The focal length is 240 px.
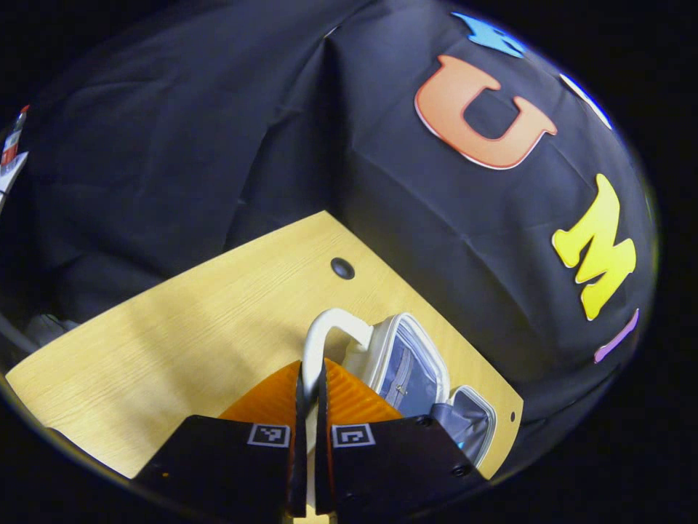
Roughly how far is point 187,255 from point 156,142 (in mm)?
421

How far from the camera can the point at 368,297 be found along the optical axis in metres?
0.419

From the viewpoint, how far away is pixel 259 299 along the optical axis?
0.277m

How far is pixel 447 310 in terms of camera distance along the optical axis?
0.533 meters

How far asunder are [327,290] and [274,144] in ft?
1.375

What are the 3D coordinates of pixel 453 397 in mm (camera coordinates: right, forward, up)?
(159, 258, -215)

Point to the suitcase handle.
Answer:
[323,334]

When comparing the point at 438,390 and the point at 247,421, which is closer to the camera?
the point at 247,421

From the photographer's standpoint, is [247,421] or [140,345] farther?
[140,345]

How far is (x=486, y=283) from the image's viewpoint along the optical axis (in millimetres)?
466

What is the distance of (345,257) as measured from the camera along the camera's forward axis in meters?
0.467

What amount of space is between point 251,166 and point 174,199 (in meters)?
0.226

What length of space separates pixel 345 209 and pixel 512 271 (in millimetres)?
424

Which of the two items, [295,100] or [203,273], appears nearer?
[203,273]

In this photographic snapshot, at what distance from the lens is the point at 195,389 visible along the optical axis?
0.151 metres

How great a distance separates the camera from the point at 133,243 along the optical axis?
0.469m

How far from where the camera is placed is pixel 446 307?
0.530 m

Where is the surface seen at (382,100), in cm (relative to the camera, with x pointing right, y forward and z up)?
(8.6, 37.5, 38.1)
